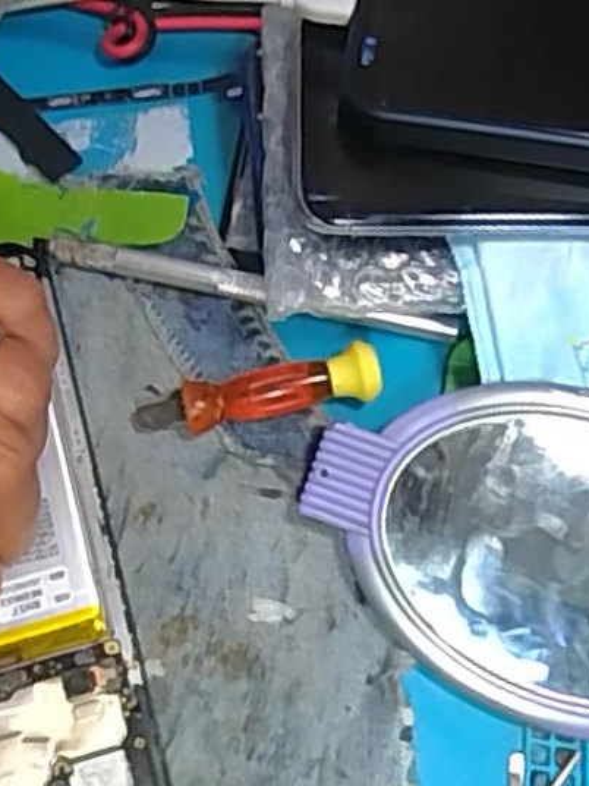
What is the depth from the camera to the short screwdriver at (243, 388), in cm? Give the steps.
Edge pixels: (131, 417), (381, 368)
Real span across the view ≈ 6.9 cm
Span in pixels = √((381 - 131)² + (417 - 368)²) = 255 px
Focal length ≈ 950 px
Distance = focal length × real span / span in pixels = 950 × 6.9 / 255 = 25.7 cm
